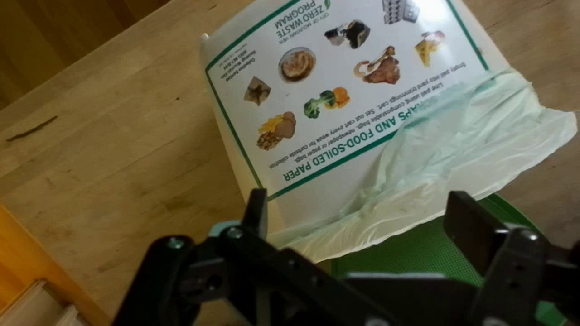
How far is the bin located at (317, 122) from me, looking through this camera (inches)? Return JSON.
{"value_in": 9.8}
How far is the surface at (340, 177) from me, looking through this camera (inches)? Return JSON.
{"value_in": 9.6}
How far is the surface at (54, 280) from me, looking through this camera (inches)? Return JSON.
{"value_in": 65.1}
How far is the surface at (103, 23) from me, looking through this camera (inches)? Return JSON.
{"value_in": 49.2}
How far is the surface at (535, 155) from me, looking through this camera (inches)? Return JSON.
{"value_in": 8.8}
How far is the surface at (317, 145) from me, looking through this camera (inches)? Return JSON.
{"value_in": 9.8}
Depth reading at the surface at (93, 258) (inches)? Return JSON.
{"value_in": 20.4}
